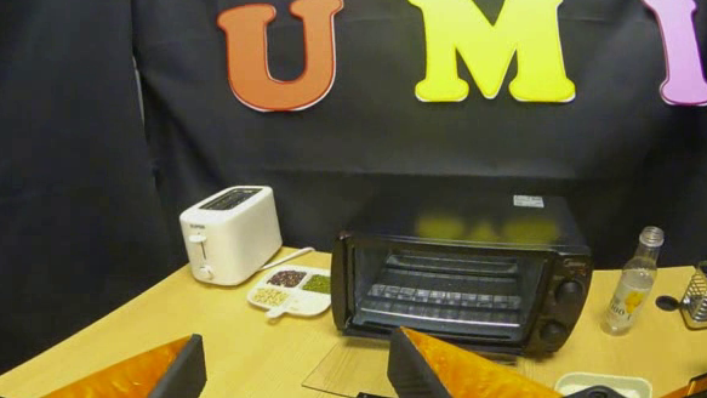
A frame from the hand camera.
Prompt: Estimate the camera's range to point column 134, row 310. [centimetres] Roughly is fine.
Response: ~58 cm.

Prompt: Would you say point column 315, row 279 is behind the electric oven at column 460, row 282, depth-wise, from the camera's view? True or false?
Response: True.

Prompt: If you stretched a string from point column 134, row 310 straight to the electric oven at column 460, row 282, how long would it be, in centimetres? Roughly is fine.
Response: ~55 cm.

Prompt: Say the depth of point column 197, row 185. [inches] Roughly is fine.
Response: ~36 in.

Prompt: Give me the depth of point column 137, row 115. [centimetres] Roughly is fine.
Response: ~81 cm.

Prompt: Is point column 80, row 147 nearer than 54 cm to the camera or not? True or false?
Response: False.

